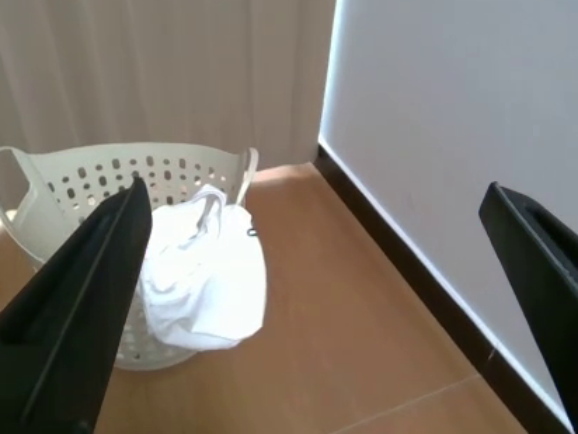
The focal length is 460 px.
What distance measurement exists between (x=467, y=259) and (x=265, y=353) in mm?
456

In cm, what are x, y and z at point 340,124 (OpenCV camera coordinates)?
(14.6, -26.2, 129.6)

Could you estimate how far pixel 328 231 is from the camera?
1.259 m

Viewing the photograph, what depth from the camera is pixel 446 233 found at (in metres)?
0.960

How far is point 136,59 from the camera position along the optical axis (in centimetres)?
105.9

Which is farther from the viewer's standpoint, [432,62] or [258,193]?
[258,193]

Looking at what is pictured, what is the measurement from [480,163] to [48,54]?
0.932 m

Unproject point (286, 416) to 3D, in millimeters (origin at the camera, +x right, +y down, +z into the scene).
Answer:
(-3, 374, 844)

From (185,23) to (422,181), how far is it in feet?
2.143

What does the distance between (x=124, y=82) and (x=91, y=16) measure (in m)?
0.161

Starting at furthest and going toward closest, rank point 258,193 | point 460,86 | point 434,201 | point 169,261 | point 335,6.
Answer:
point 258,193
point 335,6
point 434,201
point 460,86
point 169,261

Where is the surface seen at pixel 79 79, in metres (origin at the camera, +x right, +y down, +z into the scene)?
(-0.482, -0.316, 1.039)

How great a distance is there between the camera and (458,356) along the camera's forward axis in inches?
38.12

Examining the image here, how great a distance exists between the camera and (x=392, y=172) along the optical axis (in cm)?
110.6

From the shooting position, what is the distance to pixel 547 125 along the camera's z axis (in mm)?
689

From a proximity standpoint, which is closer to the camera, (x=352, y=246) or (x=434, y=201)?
(x=434, y=201)

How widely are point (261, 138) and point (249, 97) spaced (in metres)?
0.140

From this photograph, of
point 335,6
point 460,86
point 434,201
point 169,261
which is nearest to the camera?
point 169,261

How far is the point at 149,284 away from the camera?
0.614 meters

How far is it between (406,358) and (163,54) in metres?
0.883

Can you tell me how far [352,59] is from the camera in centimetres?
116.5

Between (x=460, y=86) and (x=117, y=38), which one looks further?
(x=117, y=38)

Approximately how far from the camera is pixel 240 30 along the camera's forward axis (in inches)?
43.83
